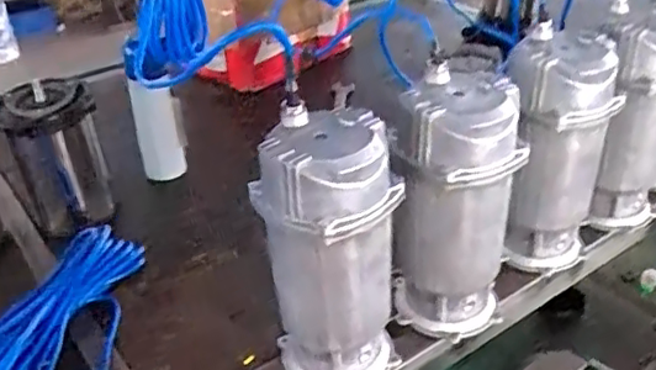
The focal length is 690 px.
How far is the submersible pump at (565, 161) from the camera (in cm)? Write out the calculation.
Opposite edges: (549, 19), (546, 269)
Actual span: about 32.1 cm
Span in the image = sqrt((549 - 546)^2 + (269 - 19)^2) = 250 px
Depth = focal length * actual span / span in the image = 690 * 32.1 / 250 = 88.6 cm
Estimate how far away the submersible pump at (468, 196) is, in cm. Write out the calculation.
Opposite edges: (480, 70), (425, 334)
Actual span: about 30.7 cm
Span in the image = sqrt((480 - 425)^2 + (334 - 70)^2) = 270 px
Depth = focal length * actual span / span in the image = 690 * 30.7 / 270 = 78.5 cm
